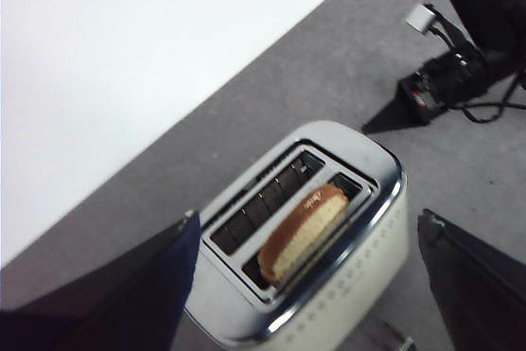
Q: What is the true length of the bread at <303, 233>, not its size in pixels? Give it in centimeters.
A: Maybe 10.7 cm.
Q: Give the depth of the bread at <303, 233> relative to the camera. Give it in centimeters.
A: 37.7 cm or so.
